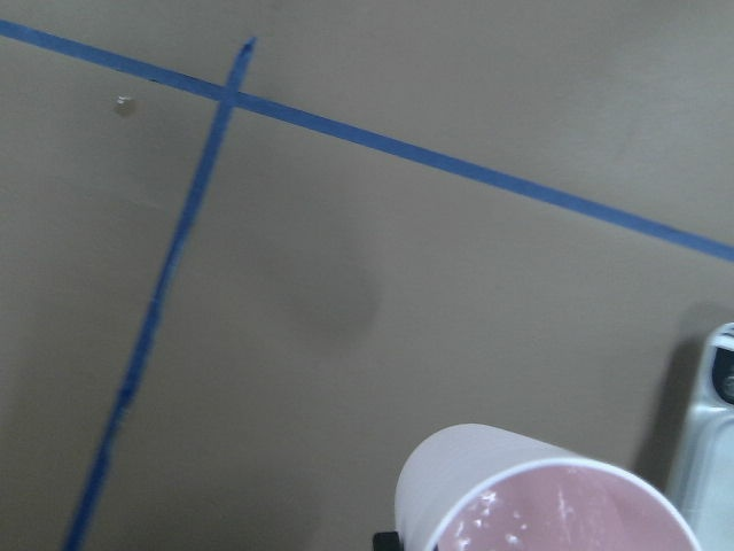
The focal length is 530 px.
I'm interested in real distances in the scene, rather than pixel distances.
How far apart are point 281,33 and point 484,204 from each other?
0.555ft

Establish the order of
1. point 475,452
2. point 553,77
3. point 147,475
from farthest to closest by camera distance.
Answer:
point 553,77
point 147,475
point 475,452

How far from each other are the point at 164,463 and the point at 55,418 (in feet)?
0.23

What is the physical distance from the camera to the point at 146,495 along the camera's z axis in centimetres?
32.2

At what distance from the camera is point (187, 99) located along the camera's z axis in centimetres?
33.5

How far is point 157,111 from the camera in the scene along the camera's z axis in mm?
334

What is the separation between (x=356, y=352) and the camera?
33.2cm

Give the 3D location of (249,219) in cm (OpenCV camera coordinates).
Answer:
(-7.4, -3.7, 33.3)

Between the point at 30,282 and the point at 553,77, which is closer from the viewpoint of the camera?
the point at 30,282

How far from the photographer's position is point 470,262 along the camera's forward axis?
33.8 centimetres

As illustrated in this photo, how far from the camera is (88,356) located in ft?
1.07

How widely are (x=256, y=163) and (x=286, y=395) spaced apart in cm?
14.6

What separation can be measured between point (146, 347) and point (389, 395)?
152mm

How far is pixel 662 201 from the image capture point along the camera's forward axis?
34.6 cm

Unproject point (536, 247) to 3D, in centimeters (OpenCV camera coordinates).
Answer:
(10.8, -2.0, 34.1)

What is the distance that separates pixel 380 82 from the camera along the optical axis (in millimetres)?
341

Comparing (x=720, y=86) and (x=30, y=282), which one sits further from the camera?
(x=720, y=86)

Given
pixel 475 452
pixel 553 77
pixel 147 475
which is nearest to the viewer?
pixel 475 452

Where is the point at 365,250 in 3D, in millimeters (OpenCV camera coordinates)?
(-1, -18, 336)

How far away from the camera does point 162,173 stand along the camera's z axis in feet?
1.09

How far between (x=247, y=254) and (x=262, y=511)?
0.16 m

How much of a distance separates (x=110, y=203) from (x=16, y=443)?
0.16m
